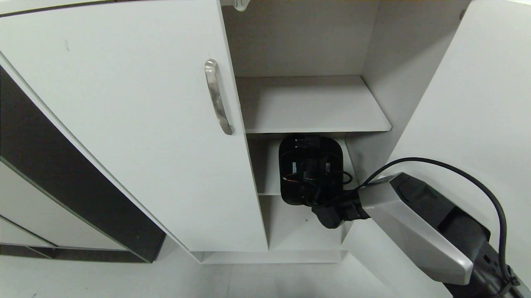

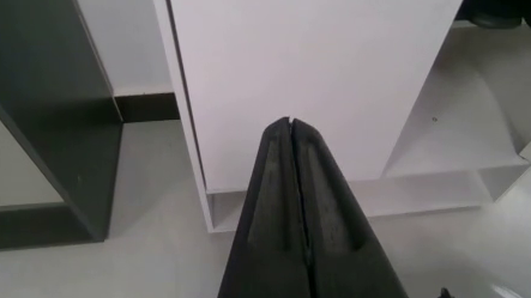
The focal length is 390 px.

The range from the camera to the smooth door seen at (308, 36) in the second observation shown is 14.9 inches.
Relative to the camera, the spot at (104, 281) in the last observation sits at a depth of 24.8 inches.
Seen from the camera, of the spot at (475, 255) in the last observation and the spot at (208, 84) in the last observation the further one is the spot at (475, 255) in the last observation.
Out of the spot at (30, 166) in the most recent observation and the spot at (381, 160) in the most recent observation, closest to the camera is the spot at (30, 166) in the most recent observation.
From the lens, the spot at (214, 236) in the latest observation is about 27.1 inches away.
